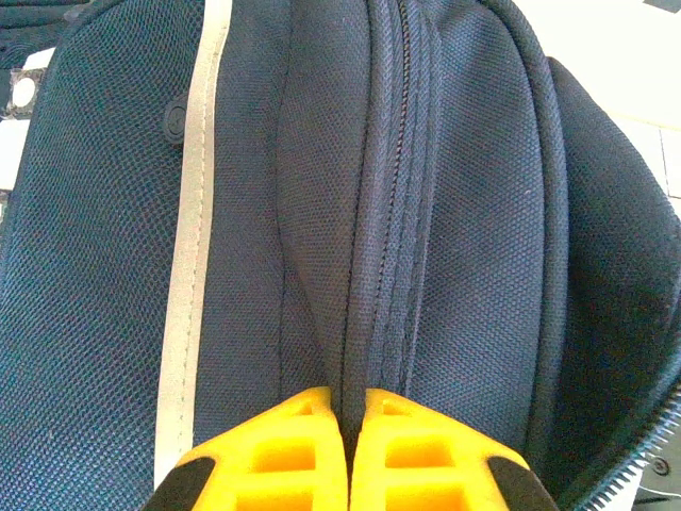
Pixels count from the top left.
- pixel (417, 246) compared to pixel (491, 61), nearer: Pixel (417, 246)
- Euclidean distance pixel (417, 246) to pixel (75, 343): 9 cm
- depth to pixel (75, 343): 11 cm
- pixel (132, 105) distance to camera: 12 cm
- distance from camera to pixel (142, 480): 11 cm
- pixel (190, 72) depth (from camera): 12 cm
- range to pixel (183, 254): 11 cm
